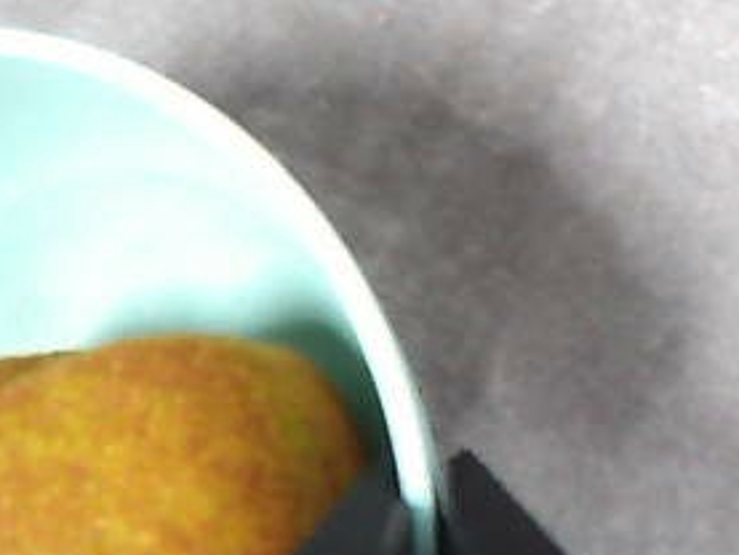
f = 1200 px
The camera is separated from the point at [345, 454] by 13.9 centimetres.
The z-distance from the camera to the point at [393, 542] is 10.3 centimetres.
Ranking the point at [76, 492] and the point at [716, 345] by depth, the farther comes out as the point at [716, 345].
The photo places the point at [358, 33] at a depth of 18.4 centimetres.
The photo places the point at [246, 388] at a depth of 13.6 centimetres.
